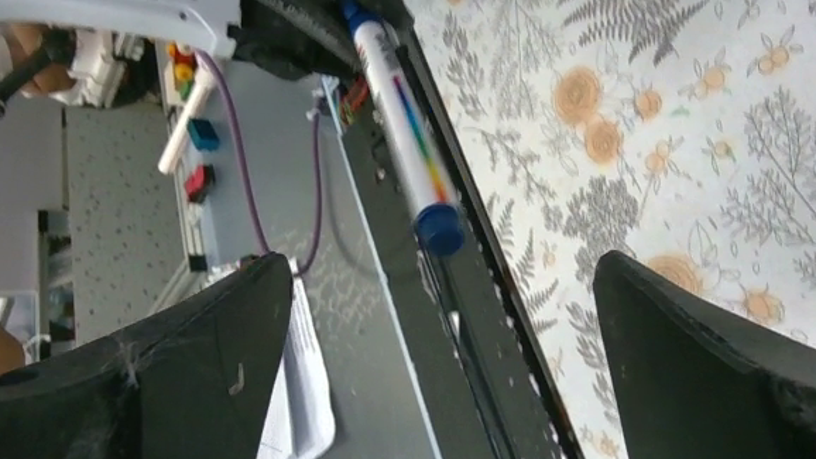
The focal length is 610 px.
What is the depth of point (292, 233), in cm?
71.7
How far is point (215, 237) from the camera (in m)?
0.89
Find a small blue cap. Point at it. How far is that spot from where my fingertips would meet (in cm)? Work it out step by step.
Where the fingertips would meet: at (442, 263), depth ≈ 14.9 cm
Small blue cap: at (438, 222), depth ≈ 13.2 cm
Ahead = object depth - fingertip depth = 13.2 - 14.9 = -1.7 cm
Right of the fingertips ≈ -0.1 cm
Down from the fingertips ≈ -1.1 cm
Straight-line distance = √(ahead² + right² + down²) = √((-1.7)² + (-0.1)² + (-1.1)²) = 2.0 cm
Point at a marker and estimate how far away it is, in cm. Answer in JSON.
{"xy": [425, 181], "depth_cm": 13.9}
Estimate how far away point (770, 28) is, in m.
0.34
